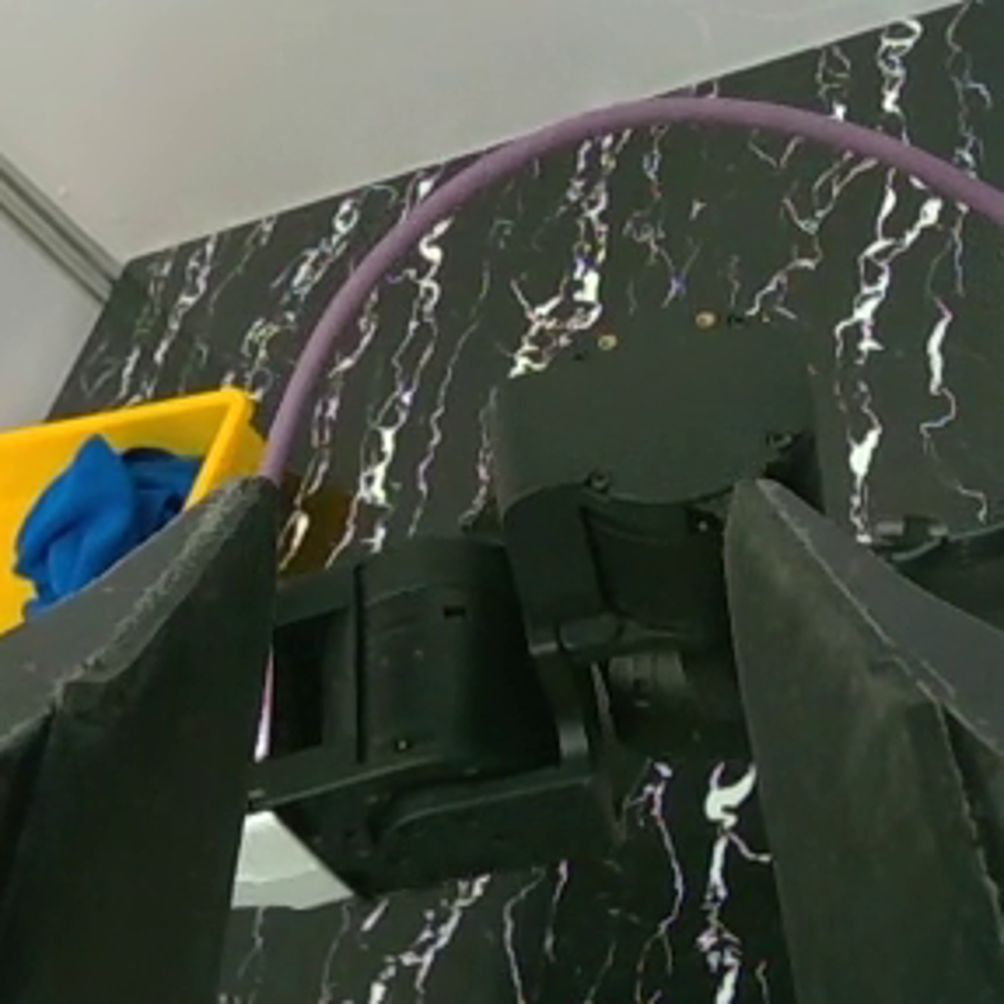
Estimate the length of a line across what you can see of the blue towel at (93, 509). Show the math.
Actual span ≈ 11.9 cm
Edges: (18, 570), (165, 452)
Span in pixels = √((165 - 18)² + (570 - 452)²) = 189 px
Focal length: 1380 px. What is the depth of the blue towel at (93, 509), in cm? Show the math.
Depth = focal length × actual span / span in pixels = 1380 × 11.9 / 189 = 86.9 cm
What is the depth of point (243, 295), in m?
1.106
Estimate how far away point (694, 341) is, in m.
0.292
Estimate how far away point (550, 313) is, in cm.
88.0
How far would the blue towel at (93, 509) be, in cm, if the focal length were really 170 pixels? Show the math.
Depth = focal length × actual span / span in pixels = 170 × 11.9 / 189 = 10.7 cm
